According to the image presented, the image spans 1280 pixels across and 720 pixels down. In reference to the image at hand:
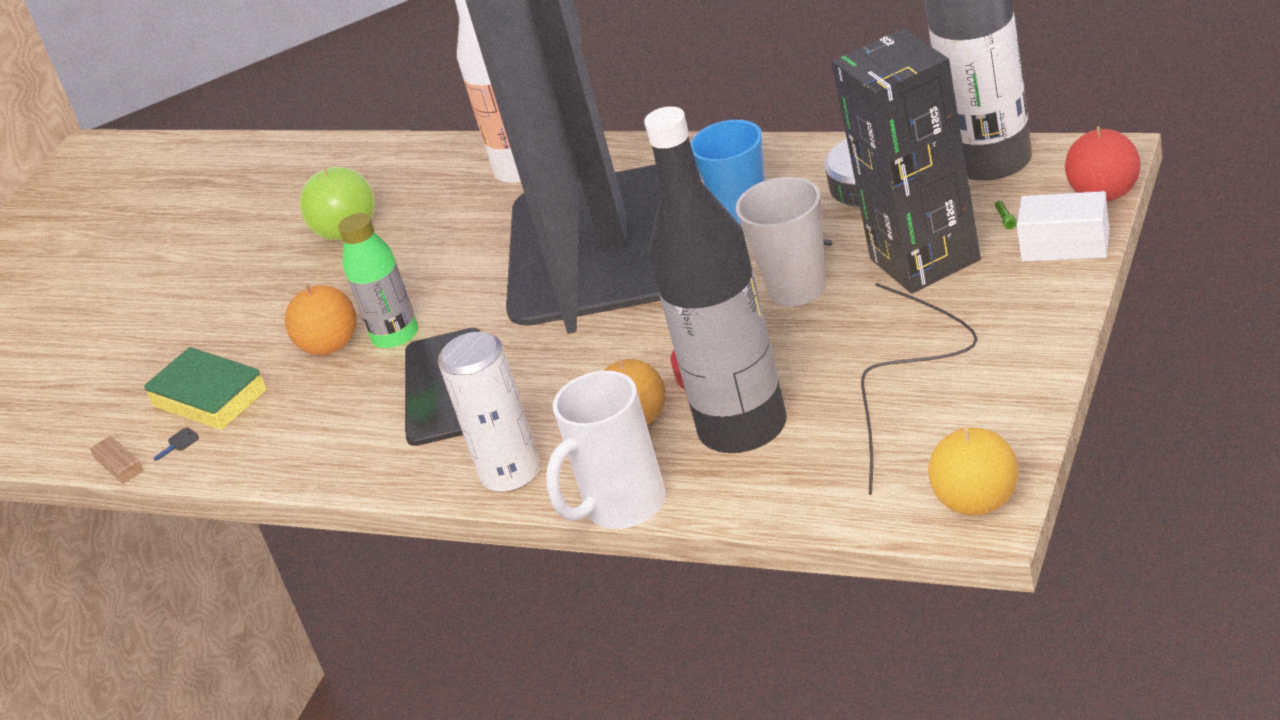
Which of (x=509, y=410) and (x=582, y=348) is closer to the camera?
(x=509, y=410)

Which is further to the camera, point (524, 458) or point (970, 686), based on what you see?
point (970, 686)

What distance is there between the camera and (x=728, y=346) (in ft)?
5.569

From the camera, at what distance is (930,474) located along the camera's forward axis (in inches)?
64.19

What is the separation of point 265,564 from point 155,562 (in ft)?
0.805

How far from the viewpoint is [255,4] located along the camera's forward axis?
4.503 metres

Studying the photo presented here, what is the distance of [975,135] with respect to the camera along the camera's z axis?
1961 mm

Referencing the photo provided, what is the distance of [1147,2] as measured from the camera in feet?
12.970

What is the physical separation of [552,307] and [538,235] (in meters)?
0.242

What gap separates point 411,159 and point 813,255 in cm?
55.6

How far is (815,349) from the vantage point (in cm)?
184.8

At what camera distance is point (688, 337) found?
169.8 centimetres

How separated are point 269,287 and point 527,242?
266mm

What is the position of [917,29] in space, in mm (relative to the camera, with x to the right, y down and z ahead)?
(522, -621, 4061)

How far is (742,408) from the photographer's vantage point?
5.693 ft

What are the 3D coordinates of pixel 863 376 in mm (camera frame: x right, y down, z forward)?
(186, 14, 1800)

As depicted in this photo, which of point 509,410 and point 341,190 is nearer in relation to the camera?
point 509,410
